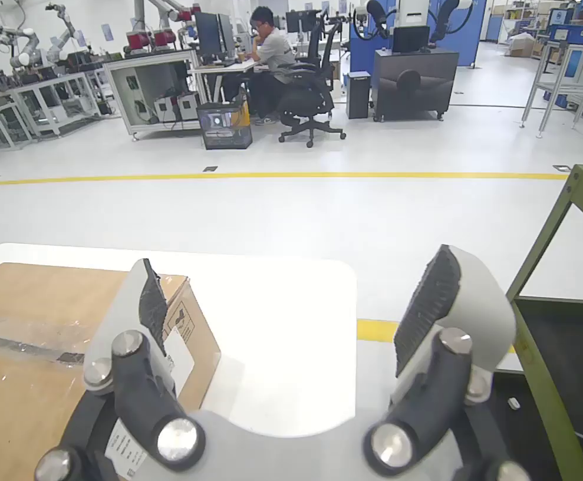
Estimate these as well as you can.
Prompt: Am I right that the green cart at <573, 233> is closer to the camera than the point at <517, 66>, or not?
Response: Yes

